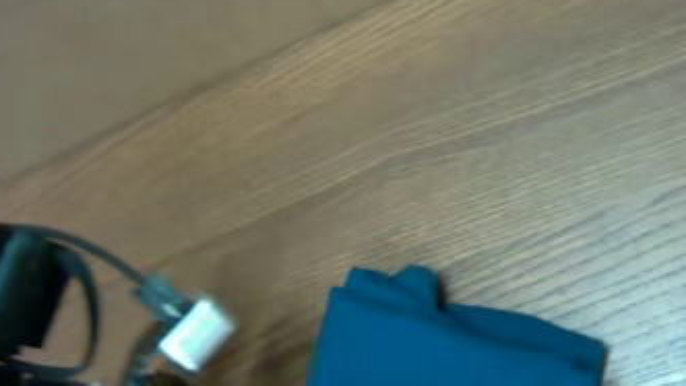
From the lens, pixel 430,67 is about 562 millimetres away.
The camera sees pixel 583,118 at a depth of 478 millimetres.
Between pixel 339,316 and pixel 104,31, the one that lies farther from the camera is pixel 104,31.
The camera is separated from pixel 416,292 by 459 millimetres.
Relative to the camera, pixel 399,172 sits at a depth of 543 millimetres.
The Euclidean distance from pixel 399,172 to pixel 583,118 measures 151 millimetres.
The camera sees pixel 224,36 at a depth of 630 millimetres.
